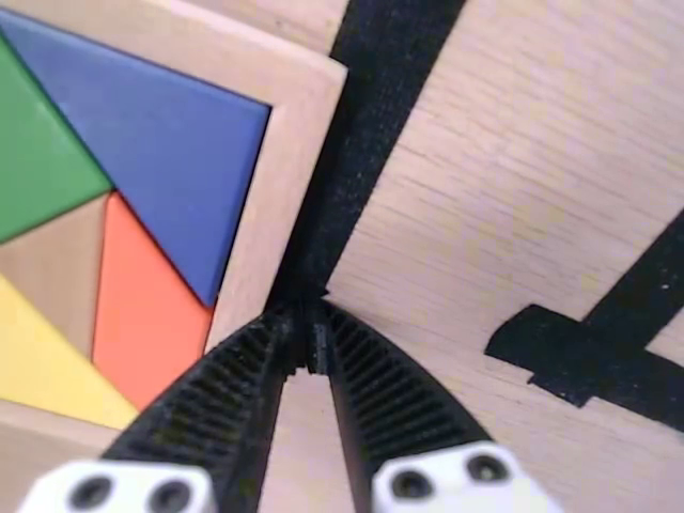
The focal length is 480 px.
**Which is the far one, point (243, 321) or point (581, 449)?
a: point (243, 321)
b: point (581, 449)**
b

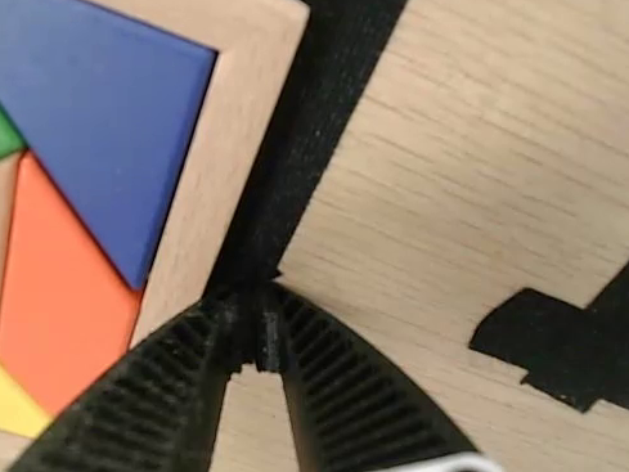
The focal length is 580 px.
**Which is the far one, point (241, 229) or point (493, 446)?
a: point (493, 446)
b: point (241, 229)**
a

